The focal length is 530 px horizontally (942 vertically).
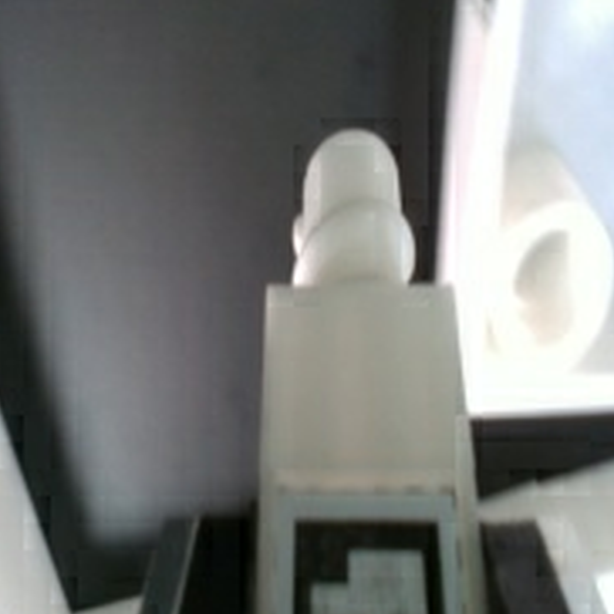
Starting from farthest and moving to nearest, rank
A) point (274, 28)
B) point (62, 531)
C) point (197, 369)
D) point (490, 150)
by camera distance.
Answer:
point (62, 531) > point (197, 369) > point (274, 28) > point (490, 150)

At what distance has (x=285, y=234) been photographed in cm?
18.4

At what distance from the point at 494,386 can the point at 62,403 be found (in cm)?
15.7

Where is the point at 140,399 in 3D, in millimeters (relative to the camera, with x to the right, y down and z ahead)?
(-63, 20, 206)

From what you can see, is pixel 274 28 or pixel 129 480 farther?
pixel 129 480

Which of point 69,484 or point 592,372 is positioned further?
point 69,484

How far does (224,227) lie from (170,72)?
0.034 m

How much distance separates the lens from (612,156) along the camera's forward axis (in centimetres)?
17.2

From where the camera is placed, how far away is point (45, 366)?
202 millimetres

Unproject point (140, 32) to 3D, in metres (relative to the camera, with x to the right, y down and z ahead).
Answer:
(-0.051, -0.047, 0.164)

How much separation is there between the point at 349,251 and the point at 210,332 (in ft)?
0.397

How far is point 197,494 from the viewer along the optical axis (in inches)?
8.65

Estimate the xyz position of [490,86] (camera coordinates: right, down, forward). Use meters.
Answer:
(0.048, -0.032, 0.137)

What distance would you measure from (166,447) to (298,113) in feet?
0.309

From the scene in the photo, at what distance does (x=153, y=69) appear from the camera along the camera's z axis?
6.59 inches

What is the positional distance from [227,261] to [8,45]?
0.076 metres

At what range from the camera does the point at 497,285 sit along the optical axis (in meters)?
0.152

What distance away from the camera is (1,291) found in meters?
0.193

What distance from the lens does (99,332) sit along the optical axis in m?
0.197

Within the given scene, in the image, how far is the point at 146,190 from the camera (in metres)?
0.180

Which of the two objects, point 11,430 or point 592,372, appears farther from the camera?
point 11,430

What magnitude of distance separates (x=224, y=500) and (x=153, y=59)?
0.104 meters

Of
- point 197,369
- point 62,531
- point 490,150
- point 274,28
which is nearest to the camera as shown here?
point 490,150
